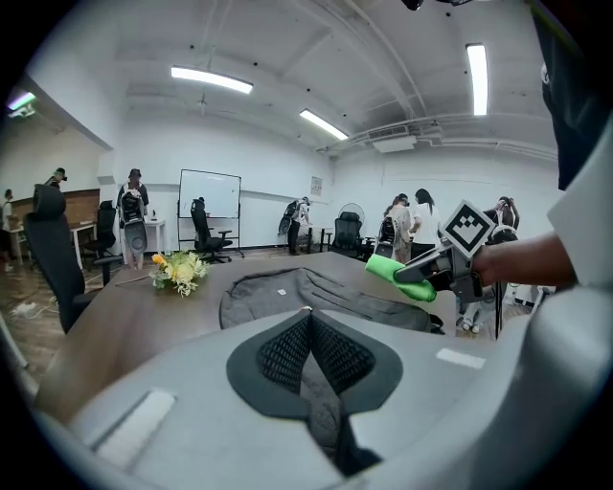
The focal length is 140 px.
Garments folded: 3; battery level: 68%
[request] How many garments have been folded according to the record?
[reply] 3 garments
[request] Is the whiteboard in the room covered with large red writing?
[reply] No, it is not.
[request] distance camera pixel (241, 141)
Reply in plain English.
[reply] Pixel (241, 141) has a depth from the camera of 2.69 m.
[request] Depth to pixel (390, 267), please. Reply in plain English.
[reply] In this image, the depth of pixel (390, 267) is roughly 0.27 m.
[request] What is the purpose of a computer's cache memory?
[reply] Cache memory stores frequently used data so that the processor can access it more quickly.
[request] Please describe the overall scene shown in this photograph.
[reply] The photograph shows a white-walled room with ceiling lights, office chairs and several people standing in the background. In the foreground, a dark garment lies on a brown table near a bouquet of flowers. An arm at the right extends a gripping device with a bright green item at its end.
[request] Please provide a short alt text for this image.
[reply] A fisheye view of a room where several people stand at tables, with a dark garment and flowers on a table in the foreground.
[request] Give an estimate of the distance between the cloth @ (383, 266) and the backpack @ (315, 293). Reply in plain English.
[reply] The cloth @ (383, 266) and the backpack @ (315, 293) are 0.19 m apart.
